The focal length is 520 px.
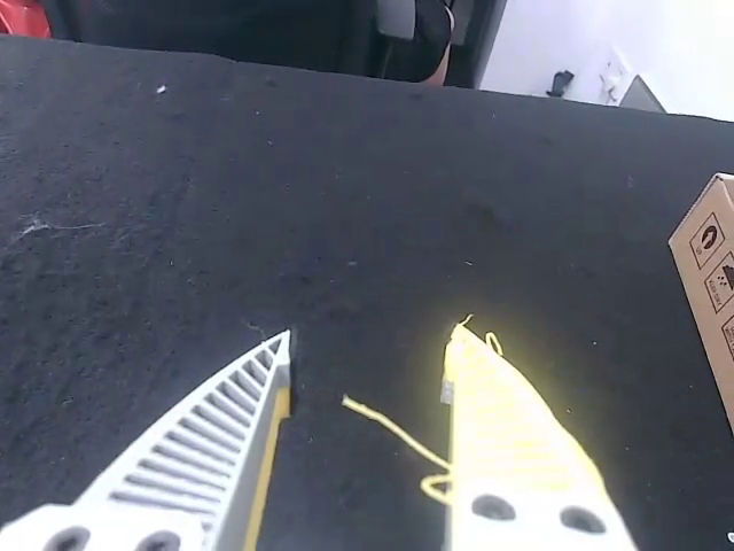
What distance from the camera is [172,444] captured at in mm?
91

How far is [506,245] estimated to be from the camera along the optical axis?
31.5 centimetres

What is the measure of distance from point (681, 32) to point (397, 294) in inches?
52.15

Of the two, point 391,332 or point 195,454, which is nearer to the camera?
point 195,454

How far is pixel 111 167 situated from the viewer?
331mm

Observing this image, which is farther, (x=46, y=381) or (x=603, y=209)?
(x=603, y=209)

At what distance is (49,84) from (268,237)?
23.3 centimetres

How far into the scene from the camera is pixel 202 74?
42.0 cm

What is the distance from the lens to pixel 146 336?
24.6cm

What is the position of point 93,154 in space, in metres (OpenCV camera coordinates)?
(-0.165, -0.074, 0.338)

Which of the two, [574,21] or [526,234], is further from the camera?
[574,21]

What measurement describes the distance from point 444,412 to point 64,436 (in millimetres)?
158

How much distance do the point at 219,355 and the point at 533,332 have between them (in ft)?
0.518

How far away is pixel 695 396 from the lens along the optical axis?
253mm

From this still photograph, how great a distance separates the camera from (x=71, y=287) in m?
0.263

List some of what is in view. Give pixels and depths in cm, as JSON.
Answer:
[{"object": "box", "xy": [711, 264], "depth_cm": 28.6}]

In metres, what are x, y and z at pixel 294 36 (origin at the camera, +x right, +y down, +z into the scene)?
(-0.074, -0.306, 0.689)

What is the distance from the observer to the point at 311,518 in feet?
0.650
